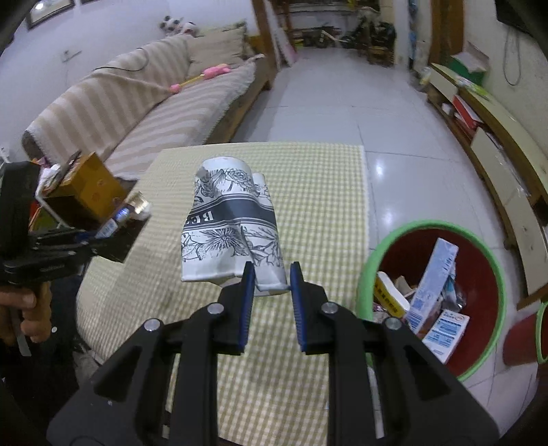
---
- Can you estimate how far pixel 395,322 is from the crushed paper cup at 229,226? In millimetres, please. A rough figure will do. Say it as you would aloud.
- One hundred millimetres.
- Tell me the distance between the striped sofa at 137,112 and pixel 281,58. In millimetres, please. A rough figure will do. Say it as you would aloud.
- Two thousand one hundred seventy-two millimetres.
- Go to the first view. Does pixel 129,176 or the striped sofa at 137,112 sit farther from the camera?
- The striped sofa at 137,112.
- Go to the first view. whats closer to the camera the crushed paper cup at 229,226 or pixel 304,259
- The crushed paper cup at 229,226.
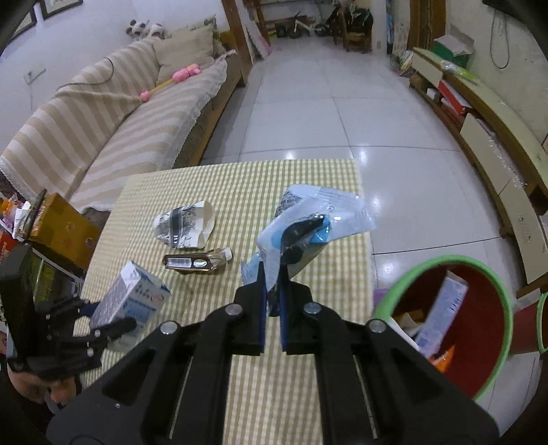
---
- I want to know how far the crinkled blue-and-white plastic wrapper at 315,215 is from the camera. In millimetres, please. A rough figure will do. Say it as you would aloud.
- One hundred thirteen millimetres.
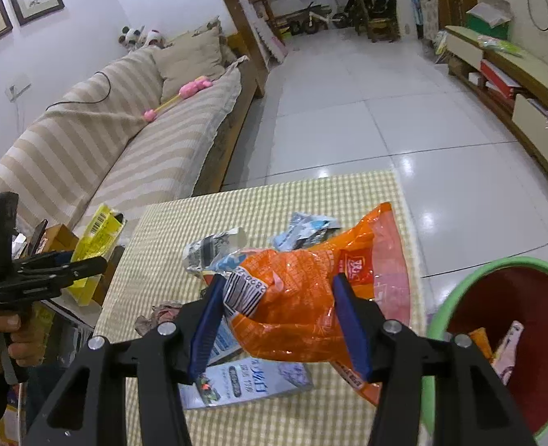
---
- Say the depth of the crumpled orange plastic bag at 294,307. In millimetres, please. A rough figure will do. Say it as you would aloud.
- One hundred nine millimetres.
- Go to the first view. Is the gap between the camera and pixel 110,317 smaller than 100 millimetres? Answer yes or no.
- No.
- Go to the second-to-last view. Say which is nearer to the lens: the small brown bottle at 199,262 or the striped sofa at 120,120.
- The small brown bottle.
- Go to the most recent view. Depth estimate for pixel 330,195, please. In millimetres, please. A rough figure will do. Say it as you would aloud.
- Three hundred eighty-one millimetres.
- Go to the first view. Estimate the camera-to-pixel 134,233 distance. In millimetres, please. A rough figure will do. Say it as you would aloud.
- Two hundred seven millimetres.
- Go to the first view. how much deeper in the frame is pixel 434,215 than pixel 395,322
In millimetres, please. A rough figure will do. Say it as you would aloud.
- Six hundred seventy-three millimetres.
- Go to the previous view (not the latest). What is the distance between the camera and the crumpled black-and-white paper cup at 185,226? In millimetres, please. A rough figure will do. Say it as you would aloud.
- Three hundred one millimetres.
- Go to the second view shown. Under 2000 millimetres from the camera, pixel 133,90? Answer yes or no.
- Yes.
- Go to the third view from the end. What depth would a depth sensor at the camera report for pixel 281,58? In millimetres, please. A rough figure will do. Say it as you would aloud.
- Two thousand two hundred forty-six millimetres.
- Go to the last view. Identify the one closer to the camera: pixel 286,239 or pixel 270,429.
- Pixel 270,429.
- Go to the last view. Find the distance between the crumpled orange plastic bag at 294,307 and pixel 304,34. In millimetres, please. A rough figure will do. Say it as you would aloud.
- Four thousand six hundred twenty-nine millimetres.
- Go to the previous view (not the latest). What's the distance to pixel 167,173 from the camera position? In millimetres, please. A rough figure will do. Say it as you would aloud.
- Four hundred twenty-six millimetres.
